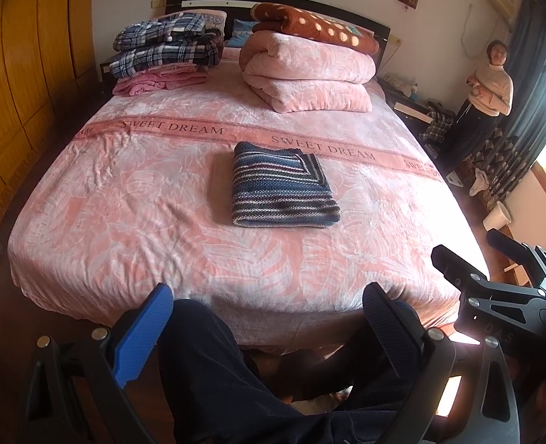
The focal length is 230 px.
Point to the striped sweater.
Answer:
(284,187)

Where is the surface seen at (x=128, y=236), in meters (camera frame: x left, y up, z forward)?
(0.335, -0.033, 0.465)

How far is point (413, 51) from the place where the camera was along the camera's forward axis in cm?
148.9

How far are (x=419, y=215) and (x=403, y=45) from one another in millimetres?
1940

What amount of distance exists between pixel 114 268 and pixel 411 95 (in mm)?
2425

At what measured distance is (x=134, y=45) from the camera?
718 millimetres

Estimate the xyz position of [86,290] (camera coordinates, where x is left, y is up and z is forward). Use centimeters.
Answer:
(43.1, -16.0, 39.6)

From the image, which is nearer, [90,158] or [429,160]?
[90,158]

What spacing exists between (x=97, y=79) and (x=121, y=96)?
1397mm

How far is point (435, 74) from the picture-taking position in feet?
5.321

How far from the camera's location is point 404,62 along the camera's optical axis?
1606 millimetres

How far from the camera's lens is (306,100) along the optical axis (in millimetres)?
896

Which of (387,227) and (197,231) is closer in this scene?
(197,231)

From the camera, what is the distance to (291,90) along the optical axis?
0.856 metres

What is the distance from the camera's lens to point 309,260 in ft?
1.695

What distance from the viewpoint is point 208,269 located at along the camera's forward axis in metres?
0.446

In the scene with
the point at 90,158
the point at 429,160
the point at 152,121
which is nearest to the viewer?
the point at 90,158

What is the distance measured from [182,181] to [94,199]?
0.265 metres
